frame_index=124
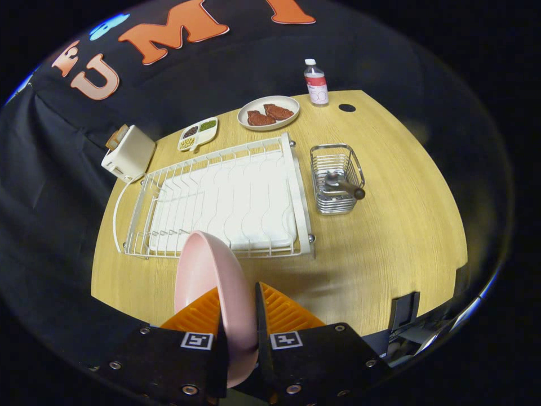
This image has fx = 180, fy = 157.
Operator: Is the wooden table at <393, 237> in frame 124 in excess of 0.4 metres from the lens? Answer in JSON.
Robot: {"result": false}
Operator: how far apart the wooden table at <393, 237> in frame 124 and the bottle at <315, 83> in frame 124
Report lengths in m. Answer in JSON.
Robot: {"result_m": 0.454}
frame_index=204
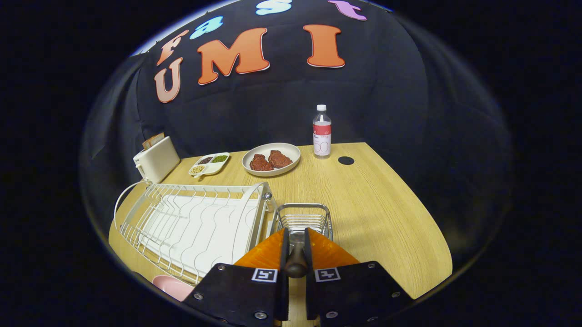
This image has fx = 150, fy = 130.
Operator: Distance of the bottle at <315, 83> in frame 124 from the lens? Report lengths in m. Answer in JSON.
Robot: {"result_m": 0.389}
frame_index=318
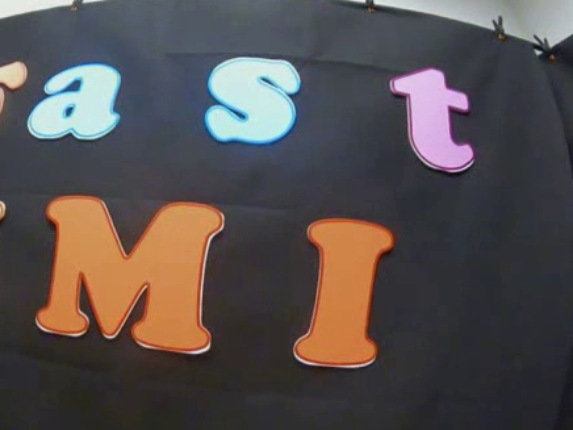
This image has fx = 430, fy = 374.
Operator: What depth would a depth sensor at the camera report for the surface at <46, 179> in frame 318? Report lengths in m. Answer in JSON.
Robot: {"result_m": 0.751}
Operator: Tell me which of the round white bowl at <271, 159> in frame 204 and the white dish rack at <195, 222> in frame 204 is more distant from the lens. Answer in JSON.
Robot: {"result": "round white bowl"}
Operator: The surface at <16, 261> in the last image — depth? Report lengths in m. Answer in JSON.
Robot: {"result_m": 0.703}
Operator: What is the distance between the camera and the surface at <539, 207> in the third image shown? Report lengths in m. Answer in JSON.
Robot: {"result_m": 0.806}
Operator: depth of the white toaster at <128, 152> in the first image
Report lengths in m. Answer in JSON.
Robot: {"result_m": 0.444}
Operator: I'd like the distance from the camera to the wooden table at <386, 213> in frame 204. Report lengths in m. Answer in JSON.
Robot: {"result_m": 0.238}
